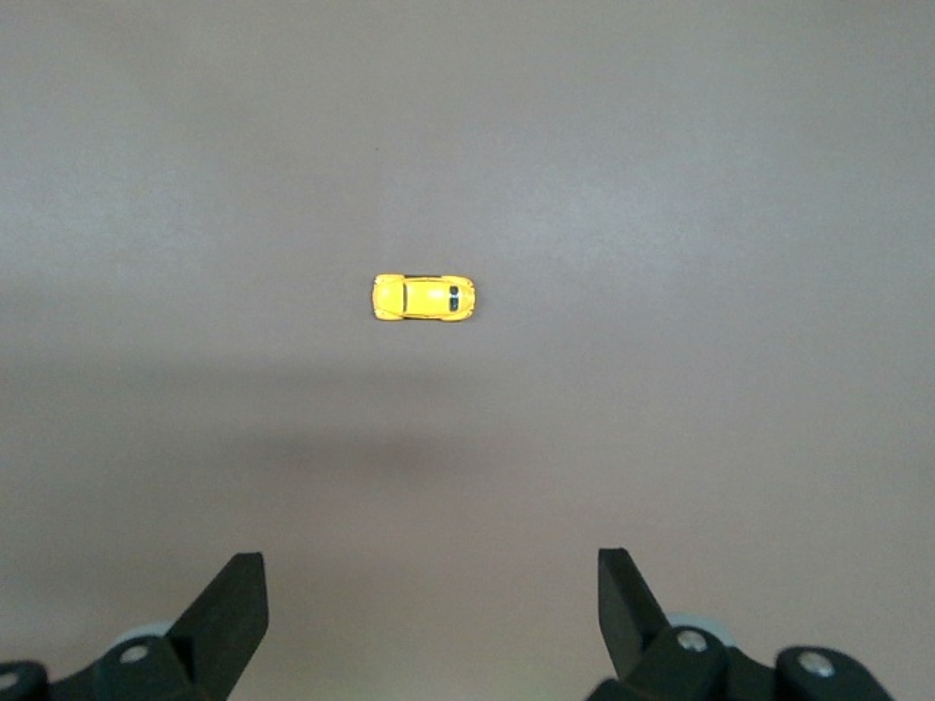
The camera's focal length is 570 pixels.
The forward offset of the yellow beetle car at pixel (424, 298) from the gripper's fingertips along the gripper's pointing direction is 40.5 centimetres.
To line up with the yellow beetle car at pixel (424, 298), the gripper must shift left.
